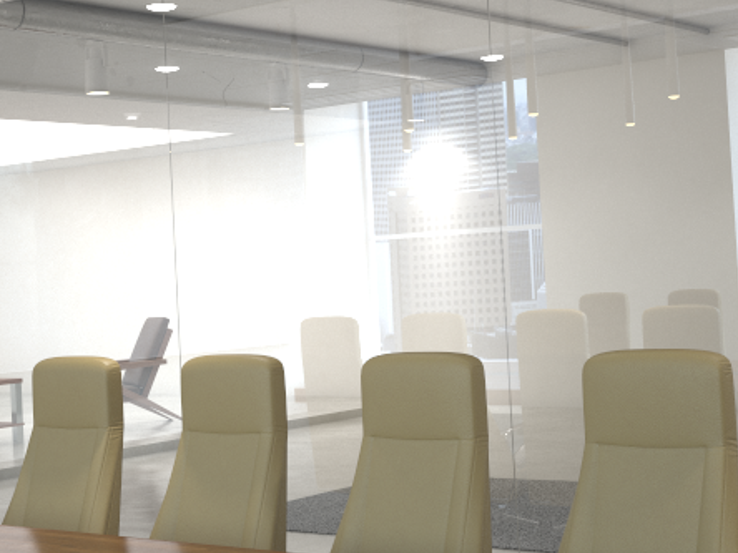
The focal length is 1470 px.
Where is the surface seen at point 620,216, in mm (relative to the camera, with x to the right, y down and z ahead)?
(1034, -246, 6036)

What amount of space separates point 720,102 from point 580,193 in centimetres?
72

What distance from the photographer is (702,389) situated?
3925mm

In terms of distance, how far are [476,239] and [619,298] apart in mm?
740

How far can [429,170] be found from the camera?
6618 millimetres

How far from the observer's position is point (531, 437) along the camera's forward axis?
20.8ft

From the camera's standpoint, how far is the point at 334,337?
699 cm

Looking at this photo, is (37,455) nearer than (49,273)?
Yes

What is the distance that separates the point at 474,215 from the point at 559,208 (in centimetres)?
43

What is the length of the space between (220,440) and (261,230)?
238 centimetres

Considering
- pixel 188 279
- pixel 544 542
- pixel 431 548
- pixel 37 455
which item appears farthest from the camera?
pixel 188 279

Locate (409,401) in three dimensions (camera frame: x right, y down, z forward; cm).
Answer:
(12, 38, 451)

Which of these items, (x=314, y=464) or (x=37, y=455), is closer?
(x=37, y=455)

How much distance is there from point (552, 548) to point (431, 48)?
2255 millimetres

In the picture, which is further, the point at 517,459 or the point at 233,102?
the point at 233,102

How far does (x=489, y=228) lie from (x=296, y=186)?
3.70 feet

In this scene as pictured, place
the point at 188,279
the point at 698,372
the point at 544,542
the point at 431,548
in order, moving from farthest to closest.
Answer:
the point at 188,279 → the point at 544,542 → the point at 431,548 → the point at 698,372

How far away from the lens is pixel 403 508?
4475 mm

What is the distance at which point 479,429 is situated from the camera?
14.5ft

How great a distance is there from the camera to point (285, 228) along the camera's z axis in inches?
282

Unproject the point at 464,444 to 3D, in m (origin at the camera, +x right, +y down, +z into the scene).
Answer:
(0.28, 0.50, 4.40)

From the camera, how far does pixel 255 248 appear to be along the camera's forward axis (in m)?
7.29

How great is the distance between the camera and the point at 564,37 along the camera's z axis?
6.17 metres
